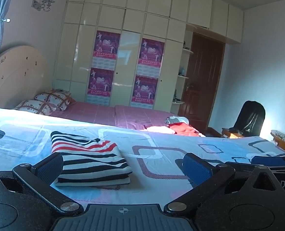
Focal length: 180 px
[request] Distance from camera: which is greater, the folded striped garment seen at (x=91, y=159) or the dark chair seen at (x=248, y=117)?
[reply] The dark chair.
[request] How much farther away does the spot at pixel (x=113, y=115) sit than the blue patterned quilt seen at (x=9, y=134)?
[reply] About 1.62 meters.
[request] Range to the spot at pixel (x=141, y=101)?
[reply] About 3.27 meters.
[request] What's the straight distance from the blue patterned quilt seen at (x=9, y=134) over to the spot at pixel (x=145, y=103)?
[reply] About 2.78 meters.
